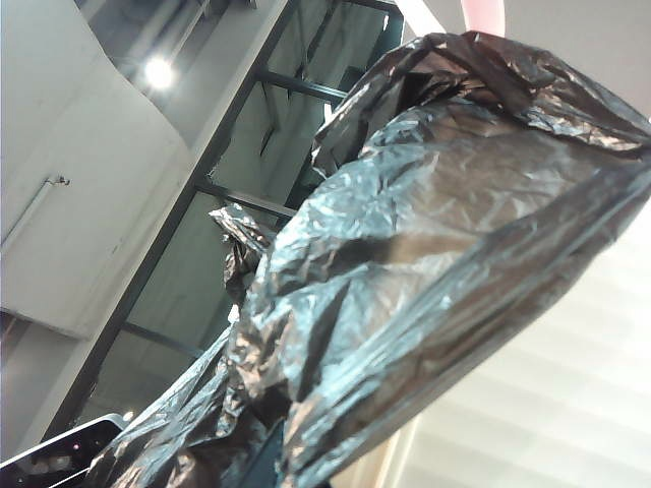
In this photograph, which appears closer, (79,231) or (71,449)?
(71,449)

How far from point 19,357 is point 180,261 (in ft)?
3.59

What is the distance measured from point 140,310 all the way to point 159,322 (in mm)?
144

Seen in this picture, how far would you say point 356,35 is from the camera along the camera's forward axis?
13.904ft

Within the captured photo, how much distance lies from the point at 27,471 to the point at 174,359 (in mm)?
3046

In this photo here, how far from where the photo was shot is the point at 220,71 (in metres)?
3.61

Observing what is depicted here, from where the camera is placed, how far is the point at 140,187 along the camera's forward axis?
298.8cm

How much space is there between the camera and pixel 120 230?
2887 millimetres

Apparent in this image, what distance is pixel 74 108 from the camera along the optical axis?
99.47 inches

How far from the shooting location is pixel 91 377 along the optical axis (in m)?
2.88

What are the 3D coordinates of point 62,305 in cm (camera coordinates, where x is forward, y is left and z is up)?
(258.7, 149.5, -35.0)

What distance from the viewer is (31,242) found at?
2.40 metres

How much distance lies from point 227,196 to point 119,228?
2.600 ft

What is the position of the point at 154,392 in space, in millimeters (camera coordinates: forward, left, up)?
(3009, 1147, -973)

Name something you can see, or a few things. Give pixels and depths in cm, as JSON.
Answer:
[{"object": "ceiling lamp", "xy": [158, 72], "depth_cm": 343.9}]

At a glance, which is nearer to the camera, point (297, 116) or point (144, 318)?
point (144, 318)

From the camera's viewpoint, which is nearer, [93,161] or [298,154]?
[93,161]

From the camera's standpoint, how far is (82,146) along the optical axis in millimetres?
2597
